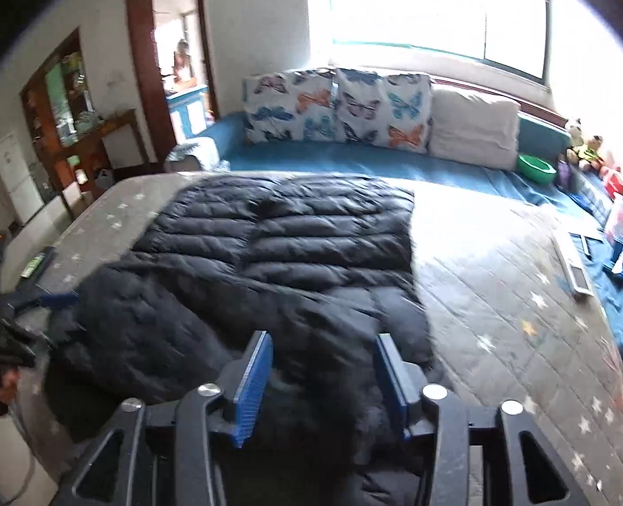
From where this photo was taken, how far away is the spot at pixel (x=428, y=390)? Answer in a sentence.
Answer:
That's 69 mm.
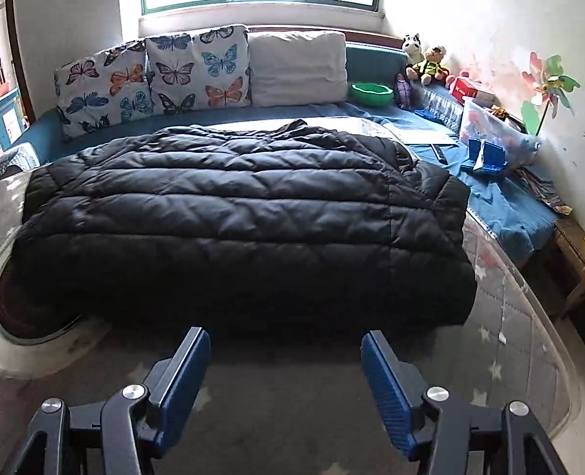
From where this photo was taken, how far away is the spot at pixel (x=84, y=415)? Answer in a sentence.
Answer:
That's 57 mm.
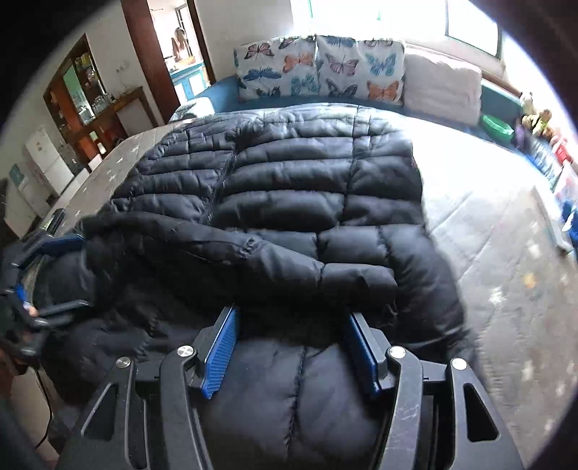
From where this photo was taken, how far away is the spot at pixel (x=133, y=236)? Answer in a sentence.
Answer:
That's 136 mm.
